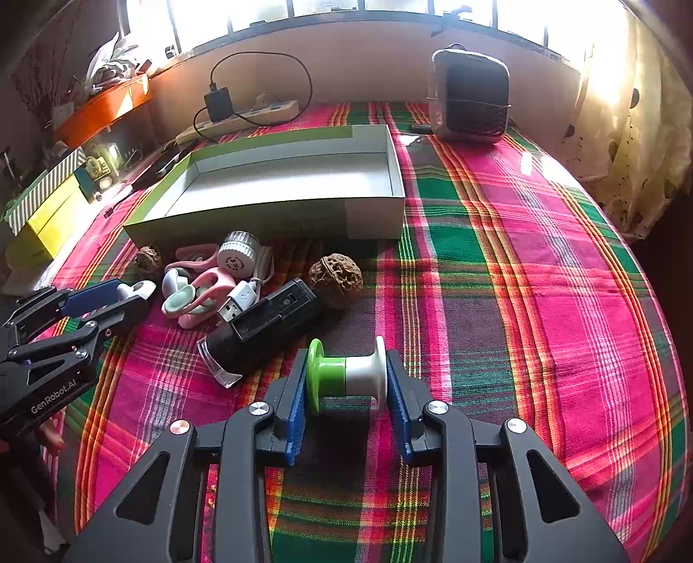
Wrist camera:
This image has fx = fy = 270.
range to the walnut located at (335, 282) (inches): 5
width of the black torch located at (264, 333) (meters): 0.03
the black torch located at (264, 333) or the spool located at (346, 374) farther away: black torch
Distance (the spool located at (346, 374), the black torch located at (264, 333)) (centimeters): 5
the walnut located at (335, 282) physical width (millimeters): 26
